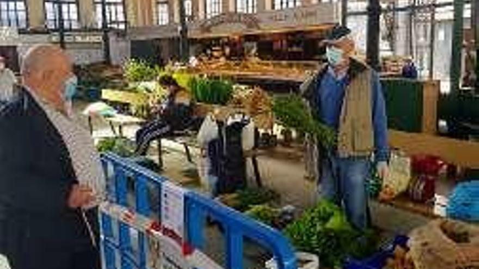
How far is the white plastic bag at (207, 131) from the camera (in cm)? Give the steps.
Opposite edges: (212, 115), (199, 147)
Real span ≈ 38.5 cm
Span in pixels = √((212 - 199)² + (147 - 115)²) = 35 px
Focal length ≈ 610 px
Distance from the camera = focal length · real span / span in pixels = 610 · 38.5 / 35 = 671.0 cm
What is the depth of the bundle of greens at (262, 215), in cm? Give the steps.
Opposite edges: (245, 210), (278, 222)
Real span ≈ 32.6 cm
Span in pixels = √((278 - 245)² + (222 - 210)²) = 35 px
Distance from the camera = focal length · real span / span in pixels = 610 · 32.6 / 35 = 568.2 cm
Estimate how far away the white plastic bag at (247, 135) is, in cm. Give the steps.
Opposite edges: (249, 121), (249, 150)
Real span ≈ 33.0 cm
Span in pixels = 150 - 121 = 29 px
Distance from the camera = focal length · real span / span in pixels = 610 · 33.0 / 29 = 694.1 cm
